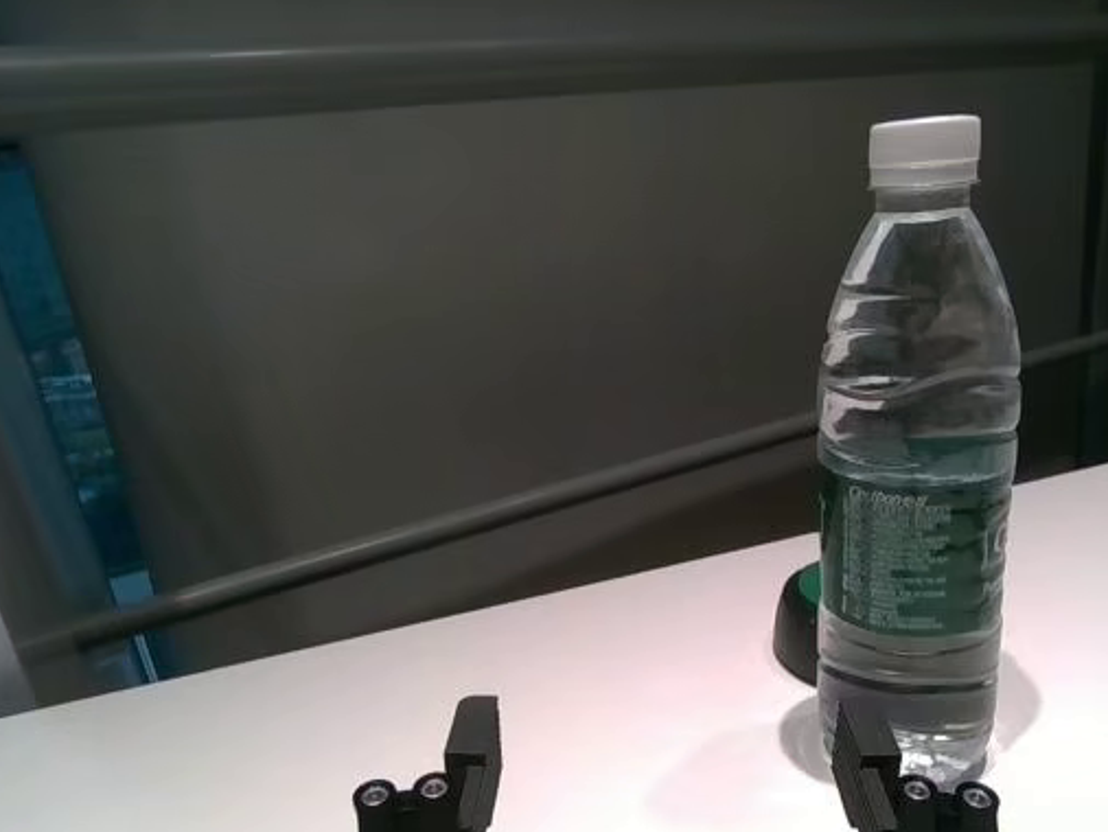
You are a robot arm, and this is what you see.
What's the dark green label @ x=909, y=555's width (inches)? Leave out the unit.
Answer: 2.1
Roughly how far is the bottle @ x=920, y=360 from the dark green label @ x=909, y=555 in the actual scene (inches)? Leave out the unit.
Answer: 2.2
